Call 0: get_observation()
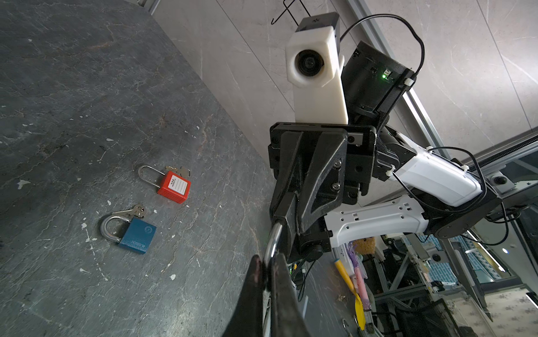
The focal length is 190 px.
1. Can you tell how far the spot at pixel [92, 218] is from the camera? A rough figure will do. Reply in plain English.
The spot at pixel [92, 218] is at a depth of 241 millimetres.
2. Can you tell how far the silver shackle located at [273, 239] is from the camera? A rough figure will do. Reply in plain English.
The range from the camera to the silver shackle located at [273, 239] is 97 millimetres.
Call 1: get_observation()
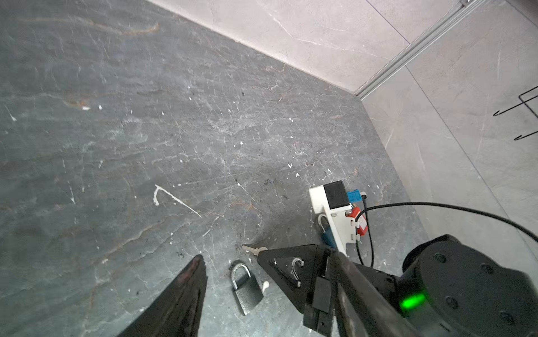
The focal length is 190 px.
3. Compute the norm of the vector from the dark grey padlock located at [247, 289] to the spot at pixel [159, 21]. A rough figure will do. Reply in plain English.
The dark grey padlock located at [247, 289] and the spot at pixel [159, 21] sit about 470 millimetres from each other.
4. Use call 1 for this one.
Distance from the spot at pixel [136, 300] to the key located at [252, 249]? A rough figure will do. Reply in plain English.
The distance separating the key located at [252, 249] and the spot at pixel [136, 300] is roughly 139 millimetres.
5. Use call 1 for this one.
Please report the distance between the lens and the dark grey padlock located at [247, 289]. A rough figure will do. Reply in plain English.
The dark grey padlock located at [247, 289] appears at a camera distance of 239 millimetres.
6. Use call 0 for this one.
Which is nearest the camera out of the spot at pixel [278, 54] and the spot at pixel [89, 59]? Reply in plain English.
Between the spot at pixel [278, 54] and the spot at pixel [89, 59], the lens is nearest to the spot at pixel [89, 59].
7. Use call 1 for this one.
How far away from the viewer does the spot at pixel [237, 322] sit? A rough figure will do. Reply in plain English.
The depth of the spot at pixel [237, 322] is 227 millimetres.
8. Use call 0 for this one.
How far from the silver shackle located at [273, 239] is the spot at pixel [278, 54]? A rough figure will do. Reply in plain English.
The vector from the spot at pixel [278, 54] to the silver shackle located at [273, 239] has a length of 621 millimetres.
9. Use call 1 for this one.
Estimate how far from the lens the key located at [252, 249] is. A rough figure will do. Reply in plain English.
The distance between the lens and the key located at [252, 249] is 274 millimetres.
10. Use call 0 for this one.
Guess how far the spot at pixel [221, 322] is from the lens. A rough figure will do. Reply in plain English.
The distance between the lens and the spot at pixel [221, 322] is 298 millimetres.
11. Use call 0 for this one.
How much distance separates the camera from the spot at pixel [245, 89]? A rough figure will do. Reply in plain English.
The distance between the lens and the spot at pixel [245, 89] is 675 millimetres.
